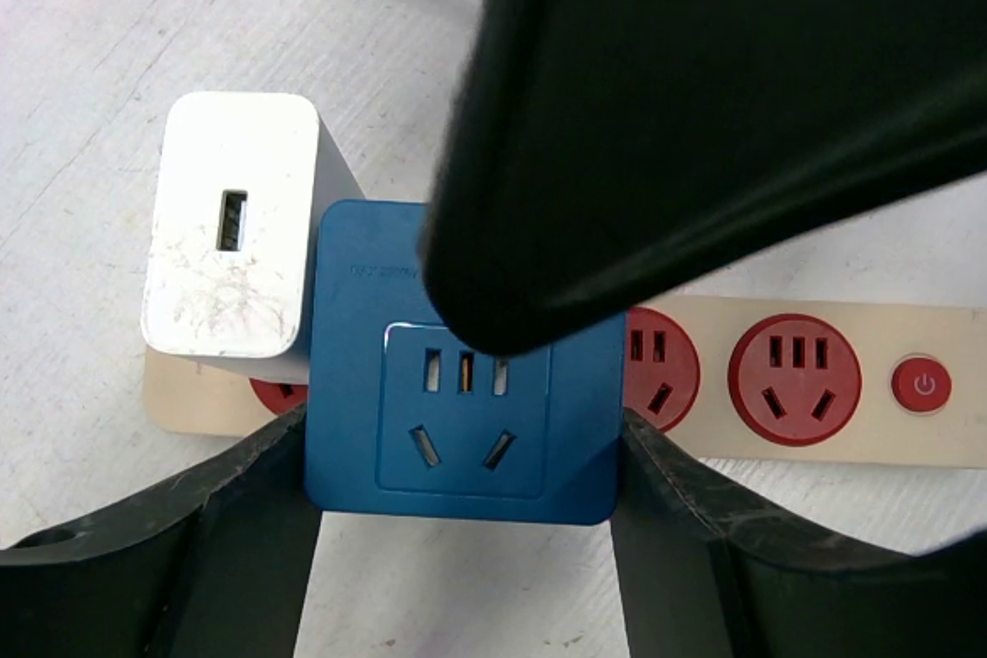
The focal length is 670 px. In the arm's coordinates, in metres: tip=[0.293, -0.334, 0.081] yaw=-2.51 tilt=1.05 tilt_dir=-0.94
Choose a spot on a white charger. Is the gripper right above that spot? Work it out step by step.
White charger: pixel (253, 171)
Where the gripper would land: (466, 421)
Offset right in the image: about -0.043 m
Offset up in the image: about 0.048 m
Image right, in the arm's axes = (cos(yaw), sin(yaw)) = (cos(-2.51), sin(-2.51)) = (-0.807, -0.590)
Image up, in the arm's axes = (-sin(yaw), cos(yaw)) = (0.590, -0.807)
Move = offset right * image right + offset up * image up = -0.043 * (-0.807, -0.590) + 0.048 * (0.590, -0.807) = (0.063, -0.013) m
Target = tip + move = (0.293, -0.334) + (0.063, -0.013) = (0.356, -0.347) m
Length of the move = sqrt(0.063^2 + (-0.013)^2) = 0.064 m
Lined up (within 0.02 m)? 0.064 >= 0.02, so no
